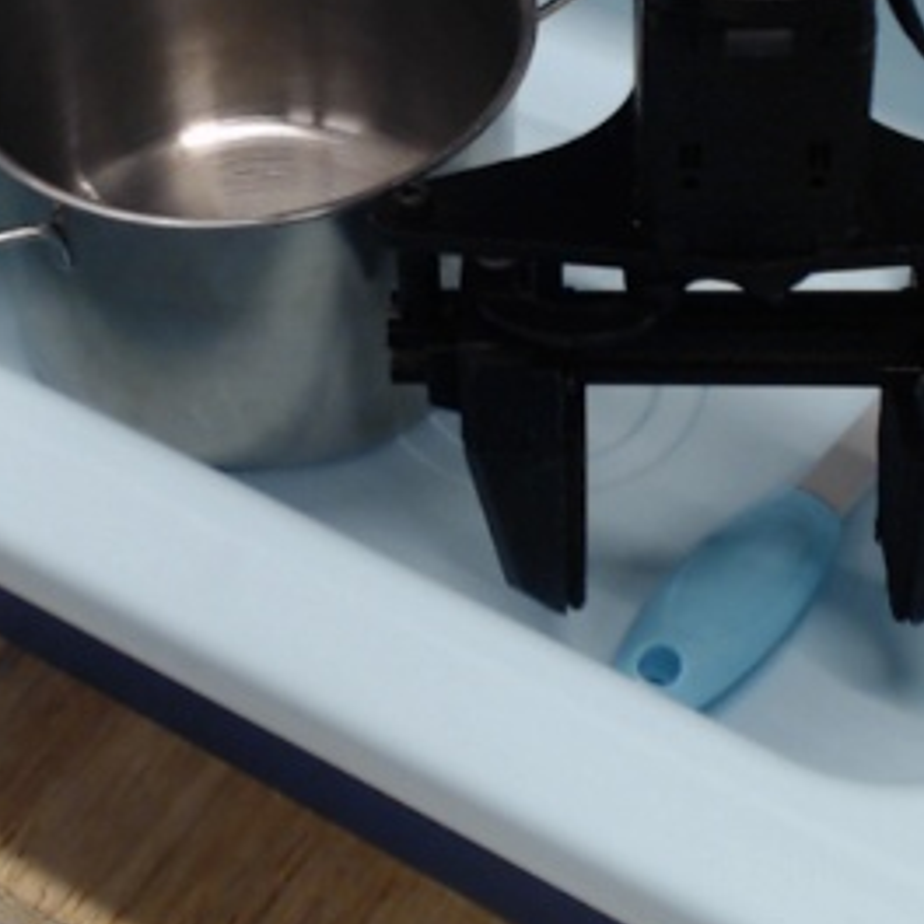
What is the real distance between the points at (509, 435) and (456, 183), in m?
0.036
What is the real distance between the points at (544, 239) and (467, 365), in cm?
2.1
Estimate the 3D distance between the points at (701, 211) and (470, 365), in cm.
3.9
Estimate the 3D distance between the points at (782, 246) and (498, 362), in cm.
4.1
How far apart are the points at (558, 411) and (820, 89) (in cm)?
6.0
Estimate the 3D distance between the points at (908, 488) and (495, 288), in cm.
7.3
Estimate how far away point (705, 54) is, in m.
0.263
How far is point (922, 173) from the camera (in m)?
0.292
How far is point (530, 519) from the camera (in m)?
0.307
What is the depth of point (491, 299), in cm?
29.5
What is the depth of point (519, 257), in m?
0.287
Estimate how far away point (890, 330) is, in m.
0.293
